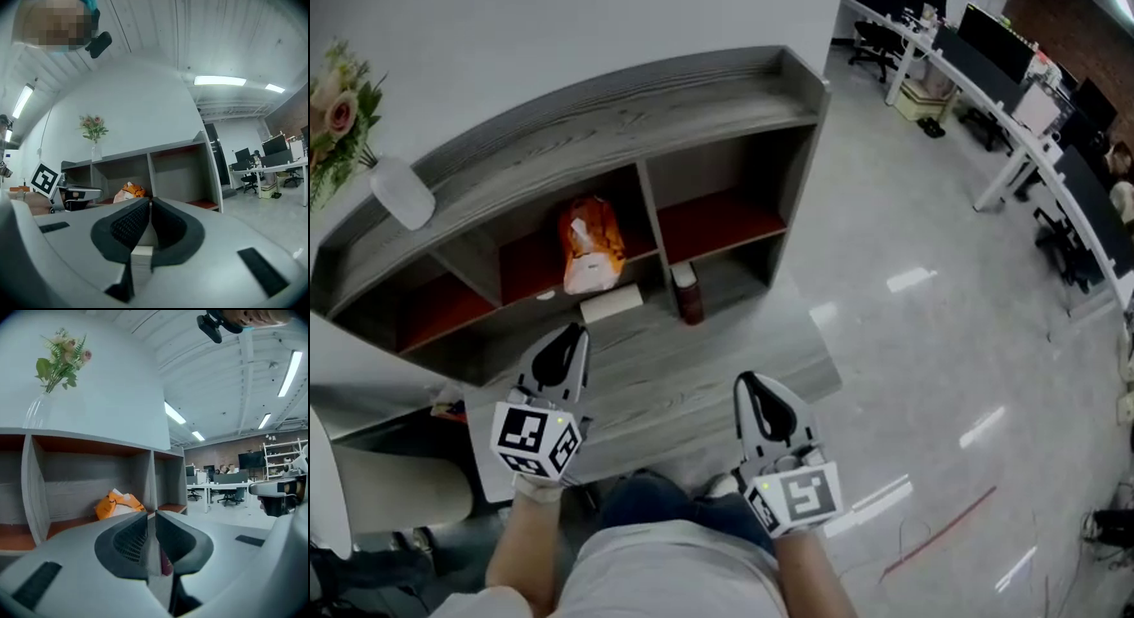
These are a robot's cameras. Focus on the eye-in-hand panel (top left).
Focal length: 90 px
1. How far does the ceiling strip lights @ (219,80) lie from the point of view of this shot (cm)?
112.3 centimetres
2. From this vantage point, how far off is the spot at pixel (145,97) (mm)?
626 millimetres
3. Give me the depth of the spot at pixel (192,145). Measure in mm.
385 millimetres
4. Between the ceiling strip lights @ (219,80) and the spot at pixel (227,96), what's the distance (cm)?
138.6 centimetres
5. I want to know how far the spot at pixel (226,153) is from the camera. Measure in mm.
2864 millimetres
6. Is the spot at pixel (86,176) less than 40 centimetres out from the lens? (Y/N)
N
